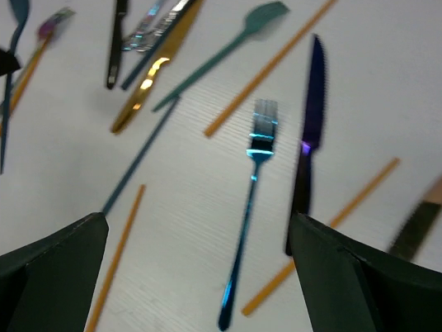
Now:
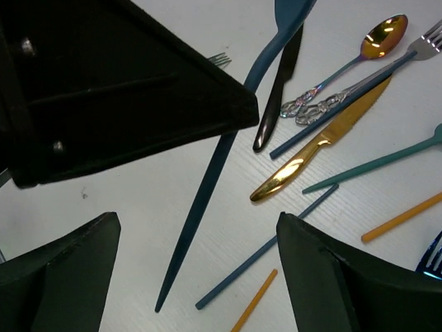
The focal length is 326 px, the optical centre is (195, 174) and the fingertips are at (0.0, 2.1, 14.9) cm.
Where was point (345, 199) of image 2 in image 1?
[186, 105]
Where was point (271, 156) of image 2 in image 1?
[123, 88]
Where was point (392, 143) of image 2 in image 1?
[215, 44]
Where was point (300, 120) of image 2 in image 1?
[141, 49]
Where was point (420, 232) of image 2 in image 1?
[249, 112]
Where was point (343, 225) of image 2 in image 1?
[189, 128]
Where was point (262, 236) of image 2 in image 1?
[126, 160]
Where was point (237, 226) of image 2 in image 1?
[106, 159]
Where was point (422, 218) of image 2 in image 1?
[249, 100]
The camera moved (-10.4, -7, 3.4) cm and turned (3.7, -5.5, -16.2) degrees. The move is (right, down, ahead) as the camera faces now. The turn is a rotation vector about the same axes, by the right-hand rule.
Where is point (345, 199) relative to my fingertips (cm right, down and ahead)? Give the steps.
Same point in image 1: (186, 105)
Lens distortion: small
With the camera's turn undone = (186, 105) rotated by (-3.7, 5.5, 16.2) degrees = (233, 131)
Disparity in x = 233 - 345 = -112 px
Pixels from centre = 233 - 195 = 38 px
Depth = (focal length × move right - pixels from centre × move ahead) / disparity = (326 × (-10.4) - 38 × 3.4) / (-112) = (-3390.4 - 129.2) / (-112) = -3519.6 / (-112) = 31.4 cm
Right of the camera = (x - centre x) × depth / focal length = (345 - 195) × 31.4 / 326 = 14.4 cm
Down from the camera = (y - centre y) × depth / focal length = (199 - 174) × 31.4 / 326 = 2.4 cm
Offset = (right, down, depth) - fingertips = (14.4, 2.4, 31.4) - (0.0, 2.1, 14.9) = (14.4, 0.3, 16.5) cm
Between the fingers? no
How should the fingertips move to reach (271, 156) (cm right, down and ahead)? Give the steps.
Same point in image 1: (123, 88)
Lens distortion: small
With the camera's turn undone = (123, 88) rotated by (-3.7, 5.5, 16.2) degrees = (179, 99)
Disparity in x = 179 - 271 = -92 px
Pixels from centre = 179 - 195 = -16 px
Depth = (focal length × move right - pixels from centre × move ahead) / disparity = (326 × (-10.4) - (-16) × 3.4) / (-92) = (-3390.4 - (-54.4)) / (-92) = -3336 / (-92) = 36.3 cm
Right of the camera = (x - centre x) × depth / focal length = (271 - 195) × 36.3 / 326 = 8.5 cm
Down from the camera = (y - centre y) × depth / focal length = (156 - 174) × 36.3 / 326 = -2.0 cm
Offset = (right, down, depth) - fingertips = (8.5, -2.0, 36.3) - (0.0, 2.1, 14.9) = (8.5, -4.1, 21.4) cm
Between the fingers? no
